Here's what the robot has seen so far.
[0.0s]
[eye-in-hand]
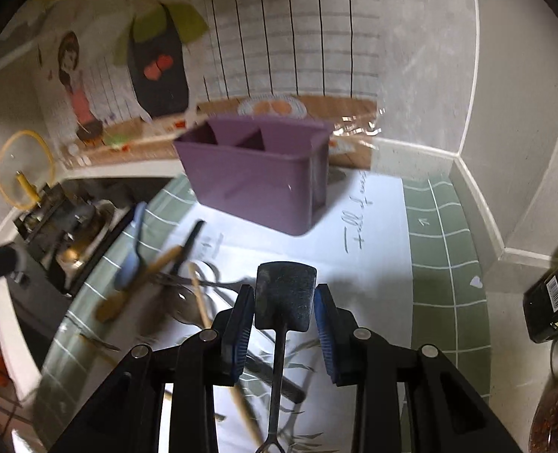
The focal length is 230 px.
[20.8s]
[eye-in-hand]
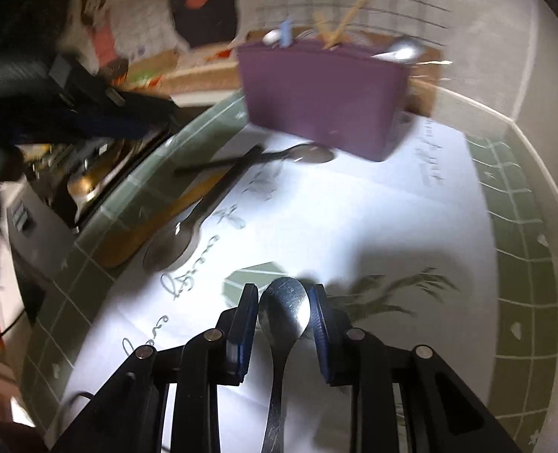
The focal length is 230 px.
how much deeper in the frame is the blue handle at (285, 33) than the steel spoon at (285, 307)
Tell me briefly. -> 9.6 centimeters.
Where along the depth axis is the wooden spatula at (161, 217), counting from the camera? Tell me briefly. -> Estimated at 19.5 centimeters.
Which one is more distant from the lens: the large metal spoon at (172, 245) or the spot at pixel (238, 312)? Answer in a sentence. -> The more distant is the large metal spoon at (172, 245).
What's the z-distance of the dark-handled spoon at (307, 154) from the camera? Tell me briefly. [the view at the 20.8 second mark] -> Roughly 22.6 centimeters from the viewpoint.
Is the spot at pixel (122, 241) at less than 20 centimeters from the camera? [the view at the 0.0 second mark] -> no
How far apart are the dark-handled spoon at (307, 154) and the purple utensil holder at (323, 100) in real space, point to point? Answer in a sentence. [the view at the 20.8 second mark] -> The distance is about 5.7 centimeters.
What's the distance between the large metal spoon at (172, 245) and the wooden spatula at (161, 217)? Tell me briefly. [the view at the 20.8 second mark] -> approx 3.8 centimeters
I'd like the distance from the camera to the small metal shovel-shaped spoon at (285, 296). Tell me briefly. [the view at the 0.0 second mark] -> 11.2 centimeters or so.
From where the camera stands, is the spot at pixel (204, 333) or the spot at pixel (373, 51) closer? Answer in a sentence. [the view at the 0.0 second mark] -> It looks like the spot at pixel (204, 333) is nearer.
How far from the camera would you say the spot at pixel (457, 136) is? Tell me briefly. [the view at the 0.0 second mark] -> 25.4 centimeters from the camera.
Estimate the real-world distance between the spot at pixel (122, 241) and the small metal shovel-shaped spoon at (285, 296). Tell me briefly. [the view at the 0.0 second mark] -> Roughly 27.1 centimeters in a straight line.
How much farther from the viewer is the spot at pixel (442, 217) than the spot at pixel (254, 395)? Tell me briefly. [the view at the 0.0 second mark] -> Around 10.0 centimeters, I think.
